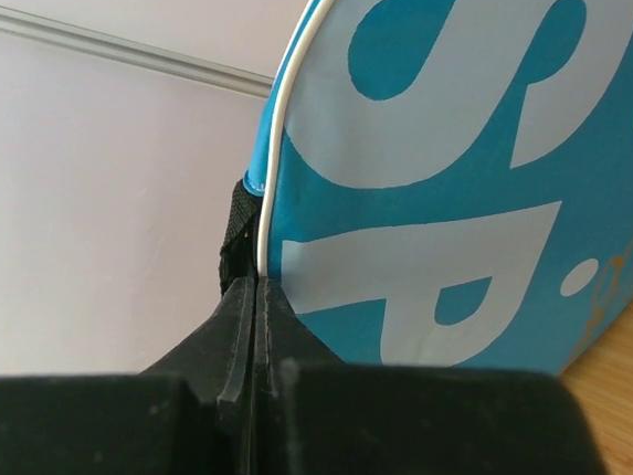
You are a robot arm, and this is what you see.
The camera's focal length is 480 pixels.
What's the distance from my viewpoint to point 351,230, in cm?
15.1 cm.
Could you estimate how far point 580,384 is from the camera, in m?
0.297 m.
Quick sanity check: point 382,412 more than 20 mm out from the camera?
Yes.
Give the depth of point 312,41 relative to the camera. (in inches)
4.8 in.
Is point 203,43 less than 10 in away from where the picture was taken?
No.
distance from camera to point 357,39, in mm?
124 mm.
